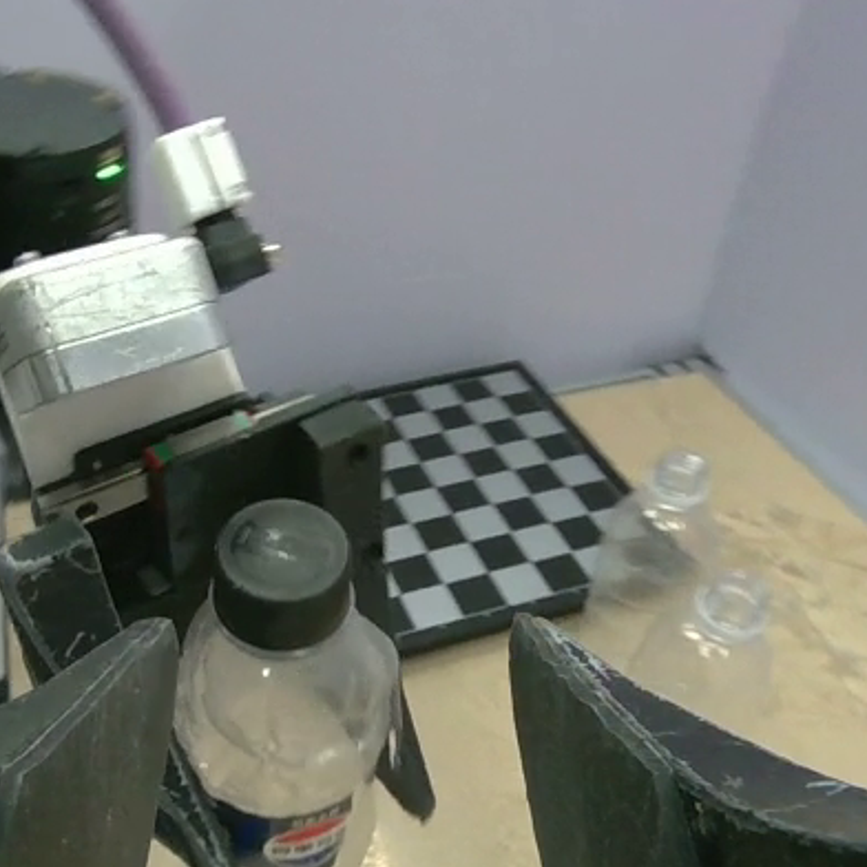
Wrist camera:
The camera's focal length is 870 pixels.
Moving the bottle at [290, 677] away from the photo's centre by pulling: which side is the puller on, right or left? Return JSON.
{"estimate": "left"}

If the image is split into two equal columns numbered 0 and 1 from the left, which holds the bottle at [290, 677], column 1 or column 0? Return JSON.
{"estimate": "column 0"}

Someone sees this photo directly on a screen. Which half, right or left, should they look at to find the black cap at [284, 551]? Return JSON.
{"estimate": "left"}

